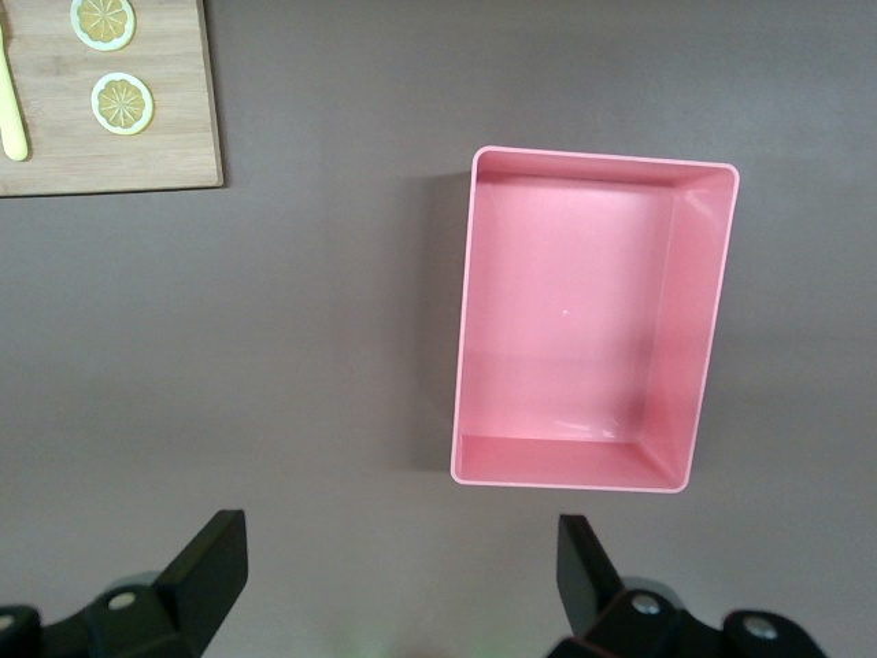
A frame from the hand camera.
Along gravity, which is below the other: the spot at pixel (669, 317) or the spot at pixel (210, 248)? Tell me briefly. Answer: It's the spot at pixel (210, 248).
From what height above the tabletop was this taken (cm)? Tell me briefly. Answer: It's 58.0 centimeters up.
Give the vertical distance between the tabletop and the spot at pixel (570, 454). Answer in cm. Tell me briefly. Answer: Its height is 3.4 centimeters.
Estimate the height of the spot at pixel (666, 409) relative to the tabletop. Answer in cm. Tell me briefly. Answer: Its height is 4.7 centimeters.
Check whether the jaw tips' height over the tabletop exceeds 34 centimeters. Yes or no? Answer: yes
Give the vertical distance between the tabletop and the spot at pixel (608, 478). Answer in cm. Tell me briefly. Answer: It's 8.2 centimeters up.
